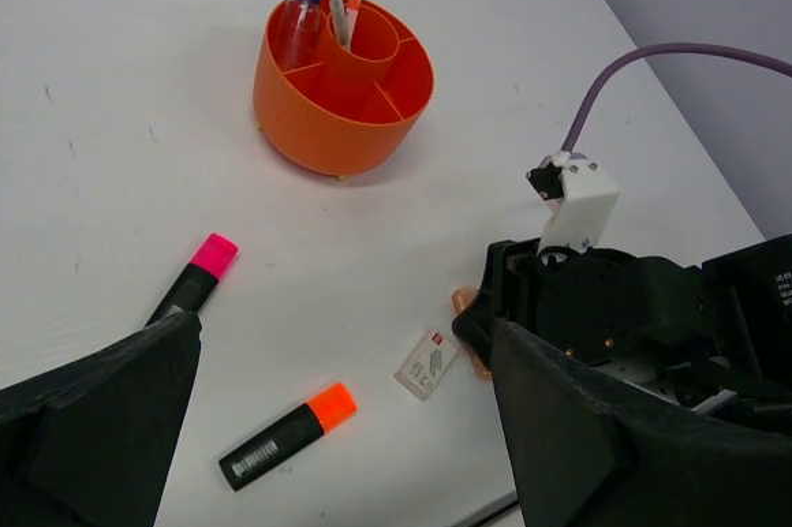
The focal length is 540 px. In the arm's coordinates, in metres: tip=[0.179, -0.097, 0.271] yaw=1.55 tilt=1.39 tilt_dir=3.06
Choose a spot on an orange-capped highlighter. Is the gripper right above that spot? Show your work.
Orange-capped highlighter: at (331, 407)
Where the gripper would land: (222, 459)
Gap right in the image: about 0.073 m
Gap up in the image: about 0.042 m
Image right, in the arm's axes = (cos(yaw), sin(yaw)) = (cos(1.55), sin(1.55)) = (0.021, 1.000)
Image up, in the arm's axes = (-sin(yaw), cos(yaw)) = (-1.000, 0.021)
Move = gap right * image right + gap up * image up = 0.073 * (0.021, 1.000) + 0.042 * (-1.000, 0.021) = (-0.040, 0.074) m
Goal = tip + move = (0.179, -0.097) + (-0.040, 0.074) = (0.139, -0.023) m
Length of the move = sqrt((-0.040)^2 + 0.074^2) = 0.084 m
Lined up (within 0.02 m)? 0.084 >= 0.02, so no
